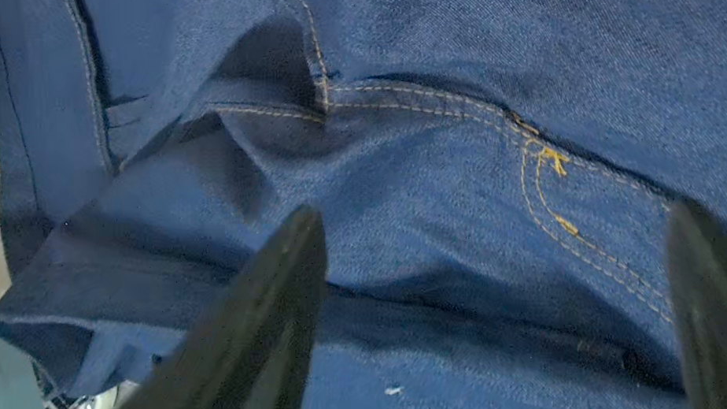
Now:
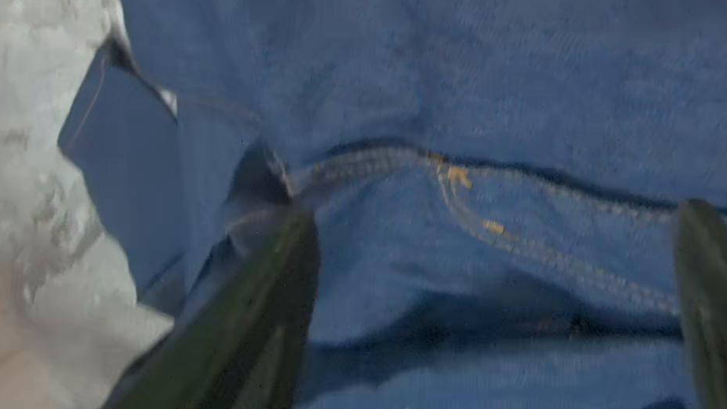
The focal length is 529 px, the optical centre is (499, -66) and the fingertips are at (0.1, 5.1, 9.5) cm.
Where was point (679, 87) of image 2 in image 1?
out of view
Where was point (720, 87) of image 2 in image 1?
out of view
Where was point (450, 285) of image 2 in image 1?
[480, 262]
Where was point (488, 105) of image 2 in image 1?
[649, 103]
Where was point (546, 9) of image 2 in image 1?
out of view
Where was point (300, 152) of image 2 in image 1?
[363, 65]
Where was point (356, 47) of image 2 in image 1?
out of view
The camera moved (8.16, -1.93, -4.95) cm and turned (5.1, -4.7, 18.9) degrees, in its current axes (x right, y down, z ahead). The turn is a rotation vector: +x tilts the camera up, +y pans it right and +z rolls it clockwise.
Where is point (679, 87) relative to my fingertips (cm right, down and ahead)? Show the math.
Match in image 1: out of view, so can't triangulate
Depth by eye ≈ 17.0 cm
Right of the camera ≈ 5.8 cm
Down from the camera ≈ 4.6 cm
From the fingertips = (right, down, depth) - fingertips = (5.8, 4.6, 17.0) - (0.1, 5.1, 9.5) = (5.7, -0.5, 7.5) cm
Is that point where the fingertips would close? no
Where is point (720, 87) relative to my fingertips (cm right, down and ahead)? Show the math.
Match in image 1: out of view, so can't triangulate
Depth by eye ≈ 16.5 cm
Right of the camera ≈ 6.9 cm
Down from the camera ≈ 4.5 cm
From the fingertips = (right, down, depth) - fingertips = (6.9, 4.5, 16.5) - (0.1, 5.1, 9.5) = (6.8, -0.6, 7.0) cm
Is that point where the fingertips would close? no
